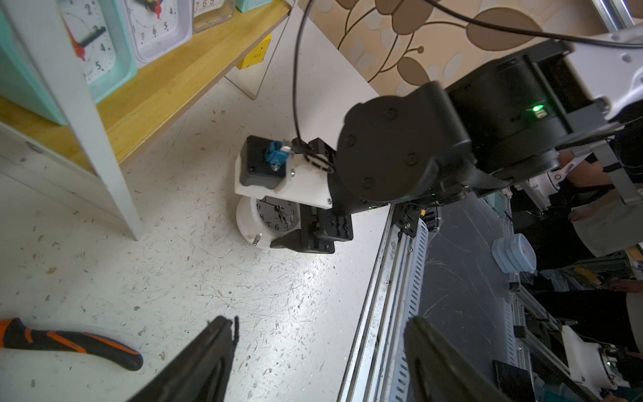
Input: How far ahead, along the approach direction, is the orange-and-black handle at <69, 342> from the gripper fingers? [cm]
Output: 6.1 cm or so.
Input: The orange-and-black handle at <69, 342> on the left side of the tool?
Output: Yes.
